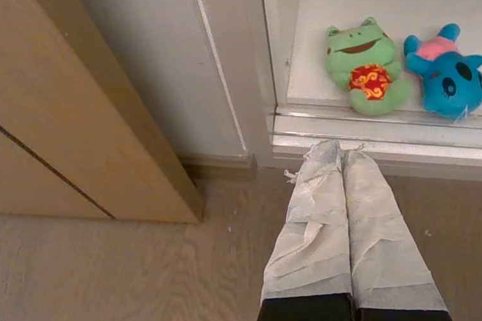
the frog seen at <364, 66> range from camera: 72.0 centimetres
the frog seen at <364, 66> width across: 12.2 centimetres
the blue toy depth from viewpoint: 67.9 centimetres
